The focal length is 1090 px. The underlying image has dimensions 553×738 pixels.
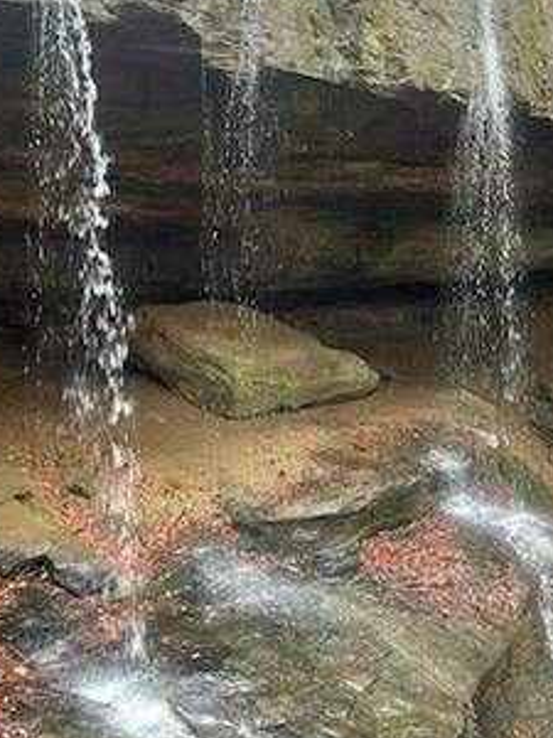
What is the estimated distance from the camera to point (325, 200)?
11470 millimetres

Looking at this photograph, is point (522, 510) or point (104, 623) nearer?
point (104, 623)

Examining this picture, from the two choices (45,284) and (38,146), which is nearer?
(38,146)

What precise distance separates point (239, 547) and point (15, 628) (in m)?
1.91

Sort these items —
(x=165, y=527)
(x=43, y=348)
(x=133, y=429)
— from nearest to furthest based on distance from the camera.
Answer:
1. (x=165, y=527)
2. (x=133, y=429)
3. (x=43, y=348)

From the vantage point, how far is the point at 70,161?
9498 mm

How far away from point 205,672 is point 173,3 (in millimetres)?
4600

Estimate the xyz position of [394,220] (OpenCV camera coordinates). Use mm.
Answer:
(1334, -1682, 12188)

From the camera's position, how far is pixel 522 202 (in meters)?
11.8

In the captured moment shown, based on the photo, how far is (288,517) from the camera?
28.2 ft

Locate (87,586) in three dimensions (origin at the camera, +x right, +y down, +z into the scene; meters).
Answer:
(-1.24, 1.43, 7.51)

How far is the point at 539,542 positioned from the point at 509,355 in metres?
3.75

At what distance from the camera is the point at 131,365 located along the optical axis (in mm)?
11494

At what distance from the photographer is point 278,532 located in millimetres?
8507

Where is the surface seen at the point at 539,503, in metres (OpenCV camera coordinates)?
(2.46, 1.25, 10.19)

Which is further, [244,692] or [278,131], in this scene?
[278,131]

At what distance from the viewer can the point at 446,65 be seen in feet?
30.7

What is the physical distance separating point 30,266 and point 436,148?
4.29 m

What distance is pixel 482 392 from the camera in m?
12.3

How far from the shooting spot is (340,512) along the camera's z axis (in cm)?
870

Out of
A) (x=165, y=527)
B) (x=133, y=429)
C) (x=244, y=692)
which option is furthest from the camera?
(x=133, y=429)

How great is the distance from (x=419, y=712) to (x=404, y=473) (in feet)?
10.3

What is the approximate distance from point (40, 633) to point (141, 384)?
4342 mm
